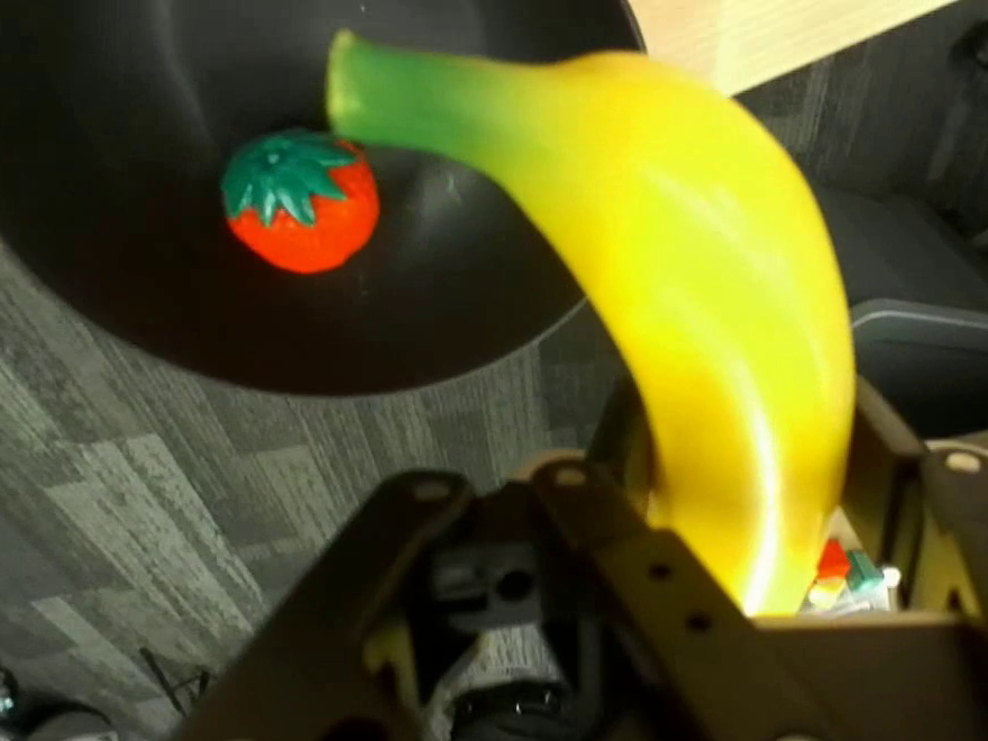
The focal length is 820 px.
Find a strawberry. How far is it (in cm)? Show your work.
Position in the image: (301, 194)
Edges: (227, 217), (374, 186)
Apparent span = √((374 - 227)² + (217 - 186)²) = 150 px
Actual span ≈ 4.8 cm
Distance = focal length · actual span / apparent span = 820 · 4.8 / 150 = 26.2 cm
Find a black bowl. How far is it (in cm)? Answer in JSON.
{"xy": [106, 97], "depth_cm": 24.3}
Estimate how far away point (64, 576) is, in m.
1.562
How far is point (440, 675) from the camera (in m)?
0.115
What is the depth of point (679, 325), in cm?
12.8
